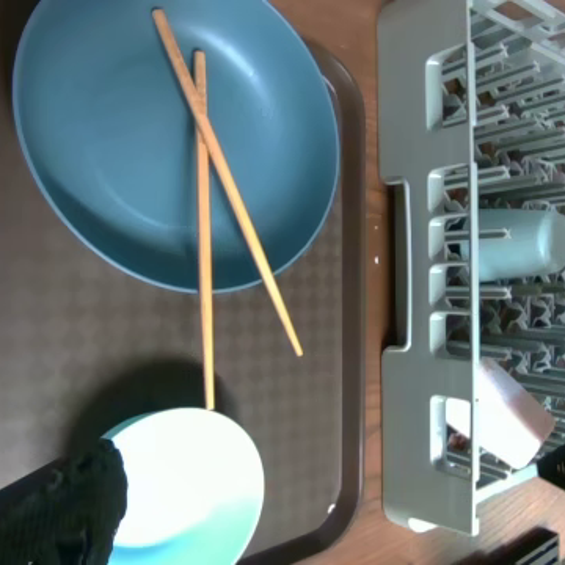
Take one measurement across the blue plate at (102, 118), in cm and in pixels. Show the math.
True size ~ 19.7 cm
Edge pixels: (22, 145), (338, 145)
Size in the image = 338 - 22 = 316 px
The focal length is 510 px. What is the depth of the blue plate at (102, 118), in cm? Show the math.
Depth = focal length * true size / size in the image = 510 * 19.7 / 316 = 31.8 cm
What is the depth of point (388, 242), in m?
0.473
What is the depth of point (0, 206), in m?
0.281
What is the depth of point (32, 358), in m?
0.292
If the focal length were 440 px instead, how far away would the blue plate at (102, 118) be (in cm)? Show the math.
Depth = focal length * true size / size in the image = 440 * 19.7 / 316 = 27.4 cm
